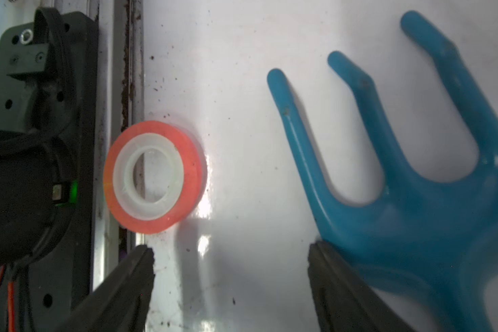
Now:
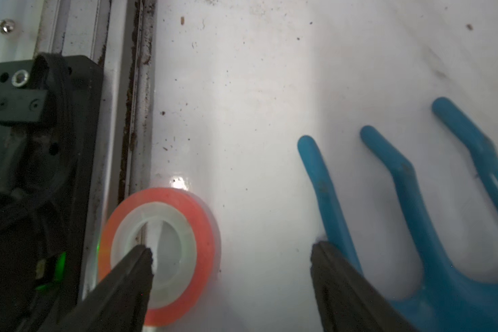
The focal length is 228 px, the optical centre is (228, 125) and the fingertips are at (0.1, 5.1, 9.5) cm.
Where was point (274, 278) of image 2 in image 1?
[255, 193]
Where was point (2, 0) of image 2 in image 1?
out of view
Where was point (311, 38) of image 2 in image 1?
out of view
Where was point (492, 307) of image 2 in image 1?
[453, 204]
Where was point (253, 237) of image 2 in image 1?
[235, 159]
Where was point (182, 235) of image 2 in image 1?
[171, 159]
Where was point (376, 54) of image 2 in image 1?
out of view
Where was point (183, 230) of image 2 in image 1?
[172, 156]
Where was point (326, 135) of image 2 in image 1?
[302, 61]
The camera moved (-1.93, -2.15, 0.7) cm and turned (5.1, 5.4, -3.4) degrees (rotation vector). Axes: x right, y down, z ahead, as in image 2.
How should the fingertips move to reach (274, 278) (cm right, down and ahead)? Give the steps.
In image 1: (255, 193)
Lens distortion: small, but non-square pixels can throw off triangulation
Depth by eye ≈ 9.6 cm
Right of the camera ≈ 1.9 cm
Down from the camera ≈ 6.0 cm
Offset = (right, down, depth) - fingertips = (1.9, 6.0, 9.6) - (0.1, 5.1, 9.5) = (1.8, 0.9, 0.1) cm
Between the fingers? yes
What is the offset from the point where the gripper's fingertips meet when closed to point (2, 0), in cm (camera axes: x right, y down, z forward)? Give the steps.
In image 1: out of view, so can't triangulate
Depth by eye ≈ 15.3 cm
Right of the camera ≈ -15.2 cm
Down from the camera ≈ -7.8 cm
Offset = (right, down, depth) - fingertips = (-15.2, -7.8, 15.3) - (0.1, 5.1, 9.5) = (-15.3, -12.9, 5.8) cm
Between the fingers? no
